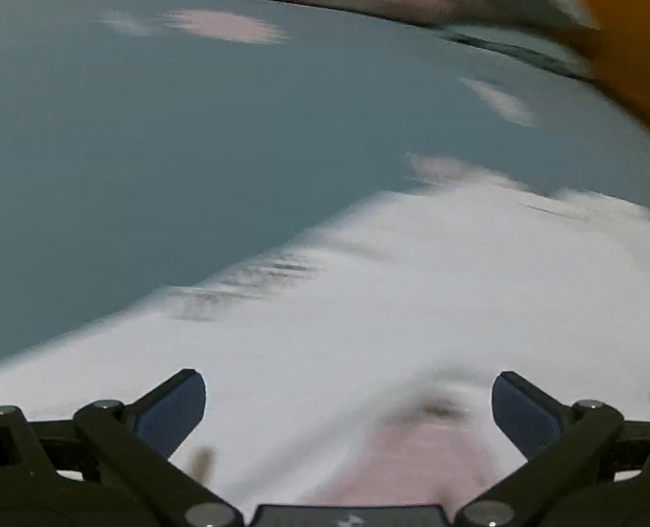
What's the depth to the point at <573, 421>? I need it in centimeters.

9.3 cm

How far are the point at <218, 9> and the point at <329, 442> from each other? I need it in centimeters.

65.3 cm

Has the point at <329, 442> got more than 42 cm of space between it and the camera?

No

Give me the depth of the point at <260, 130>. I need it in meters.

0.383 m

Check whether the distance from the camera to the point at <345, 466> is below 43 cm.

Yes

